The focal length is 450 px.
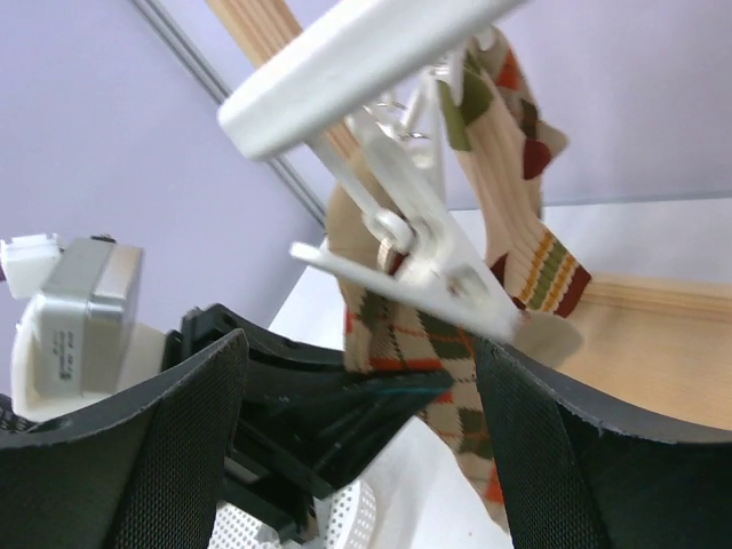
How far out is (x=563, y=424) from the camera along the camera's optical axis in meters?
0.080

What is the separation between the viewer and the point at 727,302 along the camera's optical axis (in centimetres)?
45.1

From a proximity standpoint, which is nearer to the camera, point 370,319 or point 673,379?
point 370,319

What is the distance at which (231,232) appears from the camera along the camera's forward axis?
942 millimetres

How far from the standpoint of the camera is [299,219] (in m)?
1.072

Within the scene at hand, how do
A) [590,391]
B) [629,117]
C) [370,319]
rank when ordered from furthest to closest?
[629,117], [370,319], [590,391]

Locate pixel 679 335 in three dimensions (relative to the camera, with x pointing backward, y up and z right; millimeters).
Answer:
(-490, -67, 350)

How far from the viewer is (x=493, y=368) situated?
0.402ft

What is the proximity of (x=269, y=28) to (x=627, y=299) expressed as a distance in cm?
48.2

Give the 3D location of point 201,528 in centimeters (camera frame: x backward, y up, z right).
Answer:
(-10.5, -6.0, -3.8)

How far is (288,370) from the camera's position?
0.649ft

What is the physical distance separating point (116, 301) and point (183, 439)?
0.067m

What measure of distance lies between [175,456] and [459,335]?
0.156 meters

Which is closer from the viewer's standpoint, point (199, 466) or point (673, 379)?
point (199, 466)

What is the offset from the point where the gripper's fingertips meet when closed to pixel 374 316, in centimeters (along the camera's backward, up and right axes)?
(-5.4, 0.2, 0.7)

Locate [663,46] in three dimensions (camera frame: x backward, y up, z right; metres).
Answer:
(-0.493, 0.256, 0.334)

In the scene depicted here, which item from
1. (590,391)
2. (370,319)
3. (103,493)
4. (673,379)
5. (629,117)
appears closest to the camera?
(103,493)

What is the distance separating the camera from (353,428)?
211mm

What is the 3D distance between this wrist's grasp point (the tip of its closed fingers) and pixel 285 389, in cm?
5.7

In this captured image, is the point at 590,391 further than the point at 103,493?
Yes

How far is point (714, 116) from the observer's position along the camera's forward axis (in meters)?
0.528

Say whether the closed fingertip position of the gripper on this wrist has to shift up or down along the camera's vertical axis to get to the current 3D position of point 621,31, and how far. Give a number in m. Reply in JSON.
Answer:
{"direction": "up", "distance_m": 0.296}

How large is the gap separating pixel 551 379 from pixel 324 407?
0.120 meters

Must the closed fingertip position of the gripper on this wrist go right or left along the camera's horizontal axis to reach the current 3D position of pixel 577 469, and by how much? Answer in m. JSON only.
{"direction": "right", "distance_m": 0.038}

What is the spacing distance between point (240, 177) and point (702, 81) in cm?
78.7

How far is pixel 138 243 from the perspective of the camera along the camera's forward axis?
0.806m

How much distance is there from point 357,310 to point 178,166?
77.3cm
